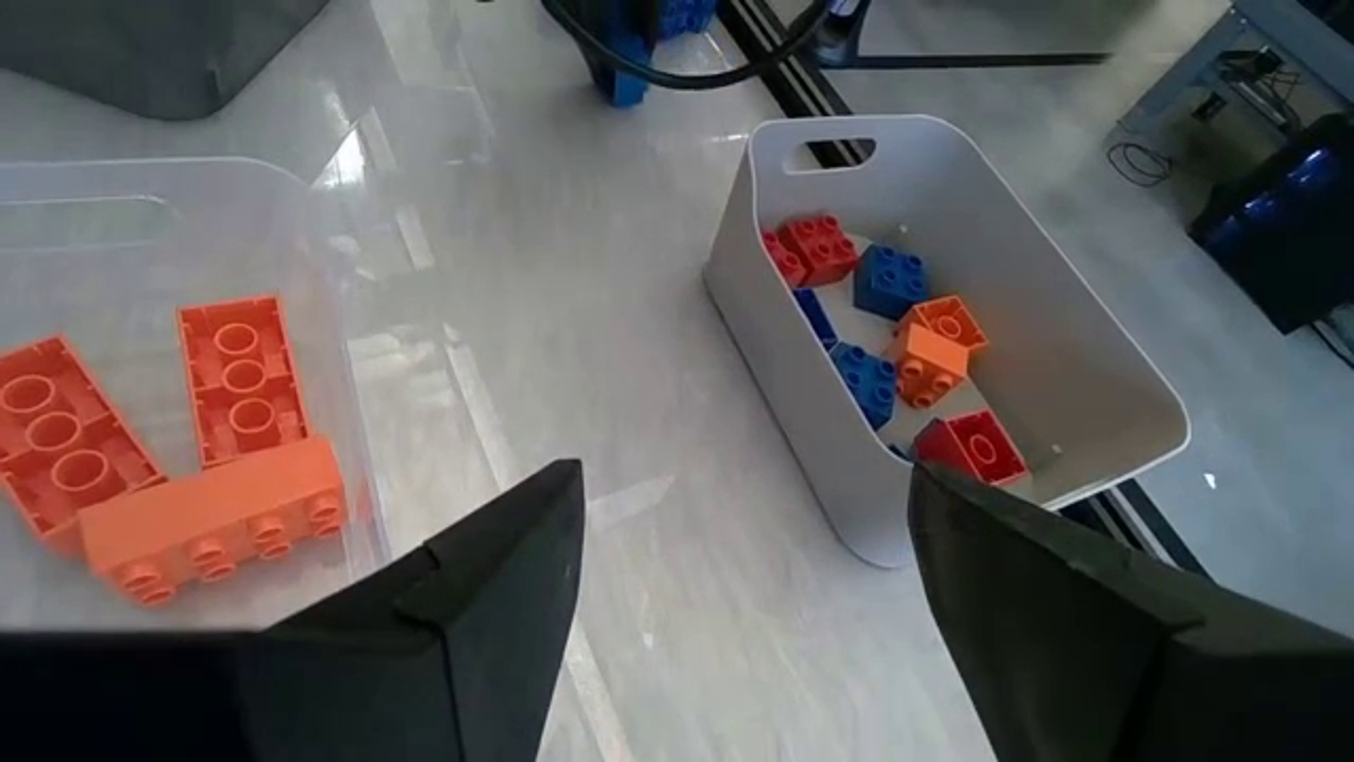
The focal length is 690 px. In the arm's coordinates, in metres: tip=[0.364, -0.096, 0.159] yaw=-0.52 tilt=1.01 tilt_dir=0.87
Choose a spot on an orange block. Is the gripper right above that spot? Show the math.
Orange block: pixel (233, 331)
Going straight down, the gripper lands at: (581, 701)
Error right in the picture ~ -0.132 m
Error up in the picture ~ 0.095 m
Picture right, in the arm's axes = (cos(yaw), sin(yaw)) = (cos(-0.52), sin(-0.52)) = (0.868, -0.497)
Picture up, in the arm's axes = (-sin(yaw), cos(yaw)) = (0.497, 0.868)
Move = error right * picture right + error up * picture up = -0.132 * (0.868, -0.497) + 0.095 * (0.497, 0.868) = (-0.067, 0.148) m
Target = tip + move = (0.364, -0.096) + (-0.067, 0.148) = (0.297, 0.052) m
Length of the move = sqrt((-0.067)**2 + 0.148**2) = 0.162 m
Lined up (within 0.02 m)? 0.162 >= 0.02, so no
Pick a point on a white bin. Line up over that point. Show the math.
White bin: pixel (1080, 394)
Going straight down, the gripper lands at: (581, 701)
Error right in the picture ~ 0.215 m
Error up in the picture ~ 0.134 m
Picture right, in the arm's axes = (cos(yaw), sin(yaw)) = (cos(-0.52), sin(-0.52)) = (0.868, -0.497)
Picture up, in the arm's axes = (-sin(yaw), cos(yaw)) = (0.497, 0.868)
Move = error right * picture right + error up * picture up = 0.215 * (0.868, -0.497) + 0.134 * (0.497, 0.868) = (0.253, 0.009) m
Target = tip + move = (0.364, -0.096) + (0.253, 0.009) = (0.617, -0.087) m
Length of the move = sqrt(0.253**2 + 0.009**2) = 0.253 m
Lined up to begin with (within 0.02 m)? 0.253 >= 0.02, so no
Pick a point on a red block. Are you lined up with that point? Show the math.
Red block: pixel (965, 441)
Going straight down, the gripper lands at: (581, 701)
Error right in the picture ~ 0.145 m
Error up in the picture ~ 0.099 m
Picture right, in the arm's axes = (cos(yaw), sin(yaw)) = (cos(-0.52), sin(-0.52)) = (0.868, -0.497)
Picture up, in the arm's axes = (-sin(yaw), cos(yaw)) = (0.497, 0.868)
Move = error right * picture right + error up * picture up = 0.145 * (0.868, -0.497) + 0.099 * (0.497, 0.868) = (0.175, 0.014) m
Target = tip + move = (0.364, -0.096) + (0.175, 0.014) = (0.539, -0.082) m
Length of the move = sqrt(0.175**2 + 0.014**2) = 0.176 m
Lined up (within 0.02 m)? 0.176 >= 0.02, so no
